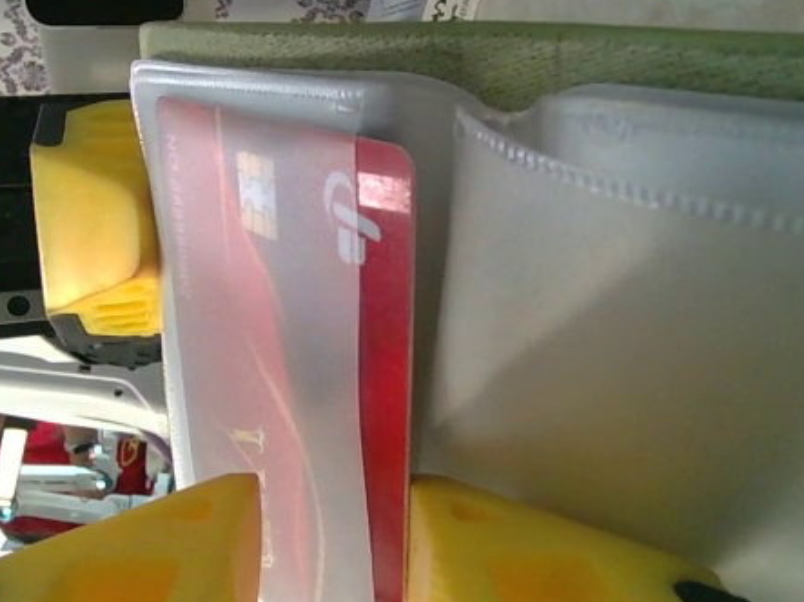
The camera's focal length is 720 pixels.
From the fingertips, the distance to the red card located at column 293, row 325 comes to 2.5 cm.
